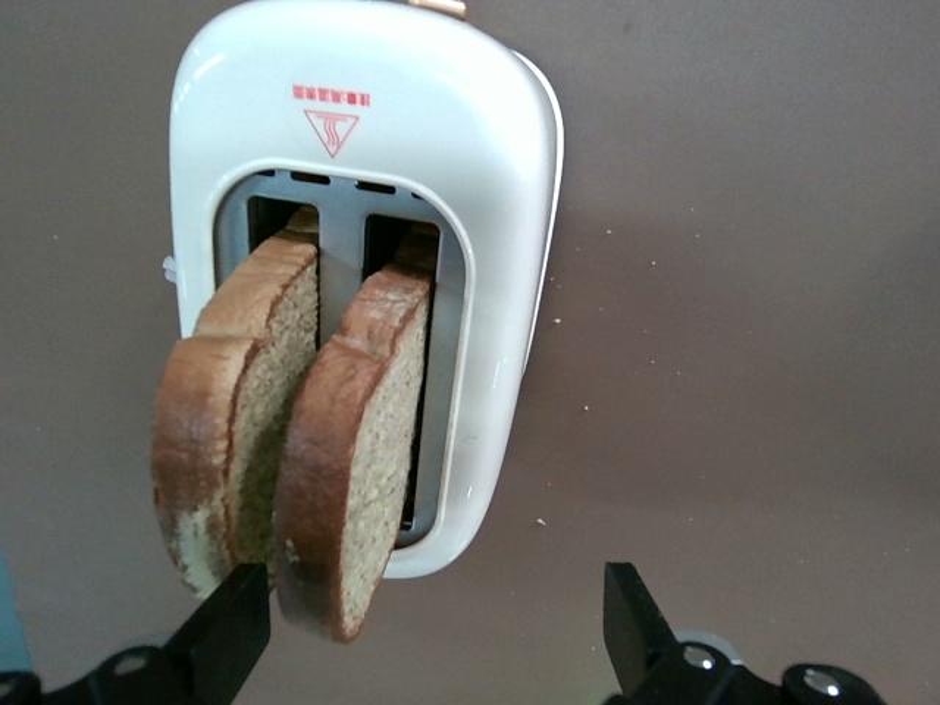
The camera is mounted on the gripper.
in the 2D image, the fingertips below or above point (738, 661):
above
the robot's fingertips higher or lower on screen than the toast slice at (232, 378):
lower
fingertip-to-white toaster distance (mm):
135
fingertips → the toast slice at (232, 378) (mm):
79
